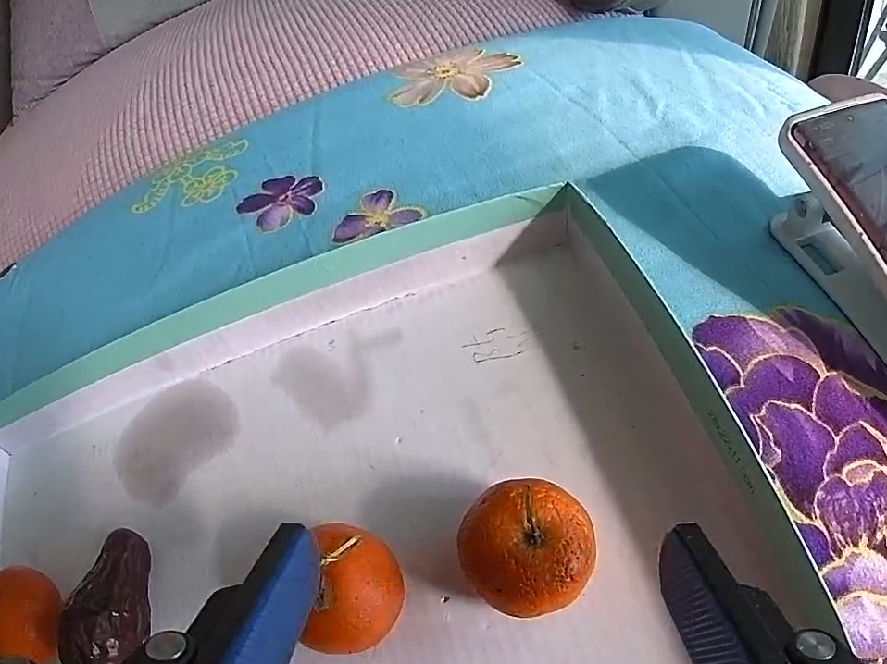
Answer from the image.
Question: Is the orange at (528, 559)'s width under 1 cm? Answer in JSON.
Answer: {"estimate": false}

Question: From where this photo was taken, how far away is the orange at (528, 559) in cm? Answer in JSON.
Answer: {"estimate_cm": 13.0}

